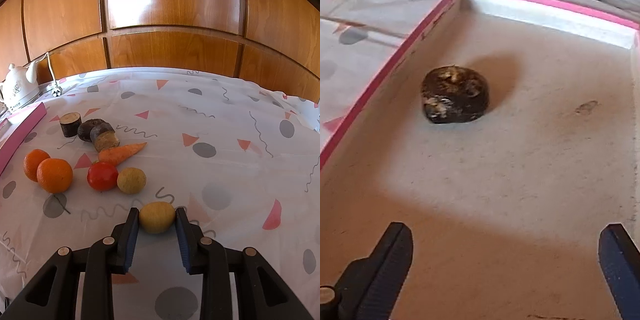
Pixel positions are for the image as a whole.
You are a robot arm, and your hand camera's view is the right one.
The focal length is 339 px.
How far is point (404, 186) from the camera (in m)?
0.19
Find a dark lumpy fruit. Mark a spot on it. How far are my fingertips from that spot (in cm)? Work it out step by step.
Where the fingertips would meet: pixel (503, 226), depth: about 13.1 cm
Dark lumpy fruit: pixel (456, 95), depth: about 21.4 cm
Ahead = object depth - fingertip depth = 21.4 - 13.1 = 8.3 cm
Right of the fingertips: about -3.1 cm
Down from the fingertips: about -6.2 cm
Total distance = sqrt(ahead^2 + right^2 + down^2) = sqrt(8.3^2 + (-3.1)^2 + (-6.2)^2) = 10.8 cm
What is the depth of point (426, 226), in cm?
17.8
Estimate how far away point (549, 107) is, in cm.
24.8
